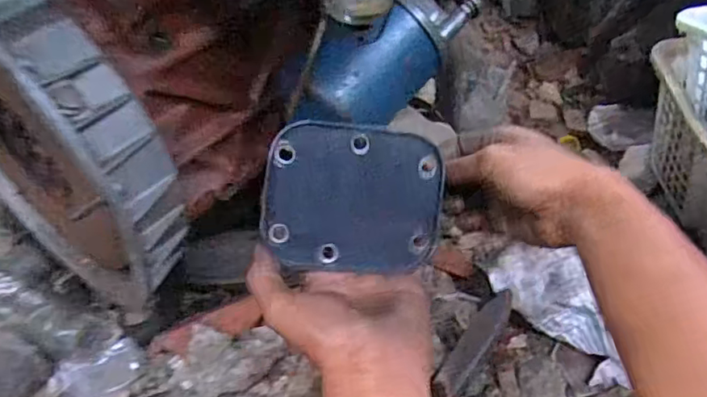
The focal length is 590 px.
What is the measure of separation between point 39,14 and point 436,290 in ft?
1.528

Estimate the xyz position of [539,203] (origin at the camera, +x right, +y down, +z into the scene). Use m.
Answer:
(0.118, 0.003, 0.376)

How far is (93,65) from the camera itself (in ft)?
1.456

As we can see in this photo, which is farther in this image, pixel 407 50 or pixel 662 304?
pixel 407 50

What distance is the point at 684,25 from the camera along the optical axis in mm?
556

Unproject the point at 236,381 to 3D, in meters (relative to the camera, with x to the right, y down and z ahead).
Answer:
(-0.128, 0.199, 0.645)

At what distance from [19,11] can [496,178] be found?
349mm

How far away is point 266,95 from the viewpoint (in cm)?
59.7

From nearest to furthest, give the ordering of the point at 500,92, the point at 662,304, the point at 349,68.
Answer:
the point at 662,304 → the point at 349,68 → the point at 500,92

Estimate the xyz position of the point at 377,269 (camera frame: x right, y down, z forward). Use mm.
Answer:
(16, 47, 394)

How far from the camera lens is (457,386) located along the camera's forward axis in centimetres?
60.4

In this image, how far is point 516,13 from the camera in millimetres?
999

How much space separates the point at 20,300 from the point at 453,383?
473 millimetres

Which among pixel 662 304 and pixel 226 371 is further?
pixel 226 371

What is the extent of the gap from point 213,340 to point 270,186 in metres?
0.327

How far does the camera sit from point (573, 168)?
1.213 ft

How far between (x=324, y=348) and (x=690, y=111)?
44.1 centimetres

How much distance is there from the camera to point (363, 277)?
0.379 meters

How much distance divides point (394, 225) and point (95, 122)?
0.781 ft

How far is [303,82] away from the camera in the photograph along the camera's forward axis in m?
0.502

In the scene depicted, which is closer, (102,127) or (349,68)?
(102,127)

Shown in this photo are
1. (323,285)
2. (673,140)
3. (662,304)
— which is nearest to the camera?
(662,304)

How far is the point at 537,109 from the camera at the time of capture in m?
0.884
